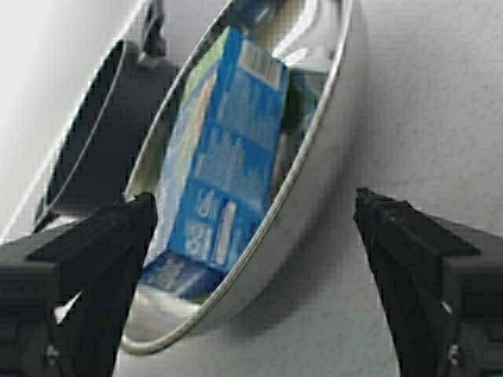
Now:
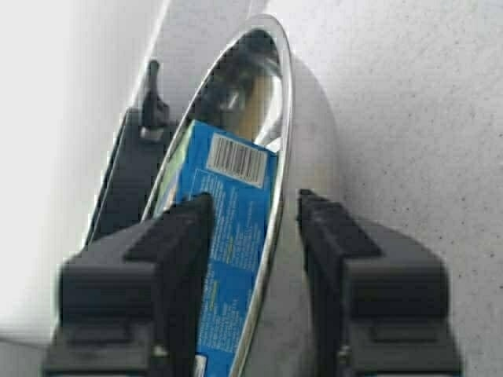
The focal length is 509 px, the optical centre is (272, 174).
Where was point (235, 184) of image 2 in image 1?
[258, 82]
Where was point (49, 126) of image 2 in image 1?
[31, 50]
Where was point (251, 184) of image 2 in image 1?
[270, 85]
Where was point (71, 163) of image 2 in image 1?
[43, 92]
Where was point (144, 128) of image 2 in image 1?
[144, 53]
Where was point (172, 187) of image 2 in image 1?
[210, 76]
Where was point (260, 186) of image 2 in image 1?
[276, 89]
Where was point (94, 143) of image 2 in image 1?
[72, 73]
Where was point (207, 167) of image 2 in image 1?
[238, 65]
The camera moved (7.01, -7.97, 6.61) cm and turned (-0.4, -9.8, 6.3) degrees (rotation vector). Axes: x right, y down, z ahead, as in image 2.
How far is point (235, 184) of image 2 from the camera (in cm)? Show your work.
In image 1: (258, 82)
Lens distortion: small
Without the rotation = (258, 82) rotated by (0.4, 9.8, -6.3) degrees = (335, 75)
Parallax in y = 75 - 184 = -109 px
Pixels from centre = 75 - 174 = -99 px
Depth = (focal length · move down - pixels from centre · move ahead) / parallax = (509 · (-7.97) - (-99) · 6.61) / (-109) = (-4056.73 - (-654.39)) / (-109) = -3402.34 / (-109) = 31.2 cm
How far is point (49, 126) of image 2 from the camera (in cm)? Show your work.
In image 1: (31, 50)
Lens distortion: small
Without the rotation = (31, 50) rotated by (0.4, 9.8, -6.3) degrees = (119, 75)
Parallax in x = 119 - 49 = 70 px
Pixels from centre = 119 - 272 = -153 px
Depth = (focal length · move right - pixels from centre · move ahead) / parallax = (509 · 7.01 - (-153) · 6.61) / 70 = (3568.09 - (-1011.33)) / 70 = 4579.42 / 70 = 65.4 cm
